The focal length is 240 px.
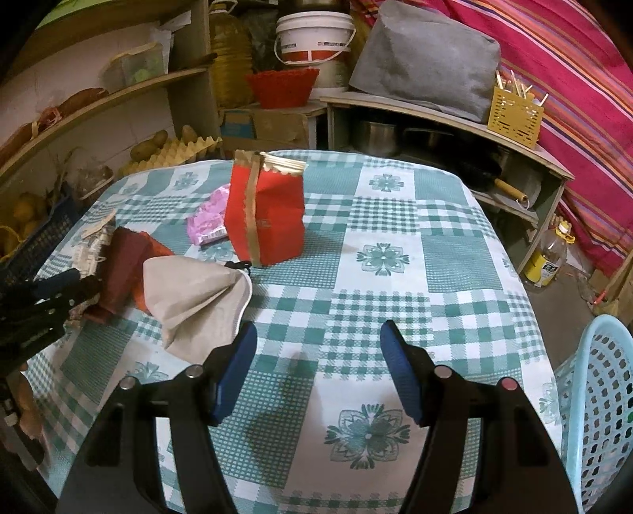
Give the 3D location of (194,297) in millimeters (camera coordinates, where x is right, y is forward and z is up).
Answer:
(-85, 150, -26)

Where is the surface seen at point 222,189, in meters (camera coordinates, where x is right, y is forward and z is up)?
(-0.100, 0.237, 0.074)

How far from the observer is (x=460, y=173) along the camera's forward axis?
2.023 feet

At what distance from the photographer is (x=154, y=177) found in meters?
0.371

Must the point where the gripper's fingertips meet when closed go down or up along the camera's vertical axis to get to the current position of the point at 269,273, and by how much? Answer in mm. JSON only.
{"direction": "up", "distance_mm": 24}

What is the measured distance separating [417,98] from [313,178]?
544mm

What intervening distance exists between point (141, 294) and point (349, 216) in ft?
0.757

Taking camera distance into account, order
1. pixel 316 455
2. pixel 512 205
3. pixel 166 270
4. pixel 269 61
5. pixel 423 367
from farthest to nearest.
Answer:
pixel 269 61 → pixel 512 205 → pixel 166 270 → pixel 316 455 → pixel 423 367

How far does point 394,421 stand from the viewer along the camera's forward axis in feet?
0.388

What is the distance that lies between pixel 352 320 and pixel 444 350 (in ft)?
0.238

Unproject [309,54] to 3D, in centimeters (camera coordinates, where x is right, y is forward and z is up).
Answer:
(-2.7, 63.5, 72.3)

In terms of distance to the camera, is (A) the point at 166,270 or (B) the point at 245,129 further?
(B) the point at 245,129

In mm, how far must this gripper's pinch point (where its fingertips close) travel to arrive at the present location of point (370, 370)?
52

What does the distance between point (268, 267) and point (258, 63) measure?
978 millimetres

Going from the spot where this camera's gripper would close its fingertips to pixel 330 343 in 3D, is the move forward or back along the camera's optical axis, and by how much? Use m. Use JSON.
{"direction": "forward", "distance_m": 0.032}

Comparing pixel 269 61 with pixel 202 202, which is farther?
pixel 269 61

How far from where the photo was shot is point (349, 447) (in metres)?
0.109

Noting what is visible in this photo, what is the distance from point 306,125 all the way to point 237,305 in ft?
1.780

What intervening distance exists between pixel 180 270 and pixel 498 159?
3.007 feet

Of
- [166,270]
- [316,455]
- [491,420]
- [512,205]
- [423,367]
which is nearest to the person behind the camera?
[491,420]

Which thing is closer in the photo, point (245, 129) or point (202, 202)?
point (202, 202)

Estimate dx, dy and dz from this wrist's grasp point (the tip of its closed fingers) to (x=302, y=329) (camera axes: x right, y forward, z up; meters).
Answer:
(-0.012, 0.041, -0.014)

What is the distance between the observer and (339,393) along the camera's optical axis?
0.135 meters

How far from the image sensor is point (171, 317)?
0.140 metres

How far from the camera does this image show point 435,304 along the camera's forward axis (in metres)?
0.179

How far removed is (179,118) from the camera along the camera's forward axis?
699 millimetres

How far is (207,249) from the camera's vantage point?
0.766 feet
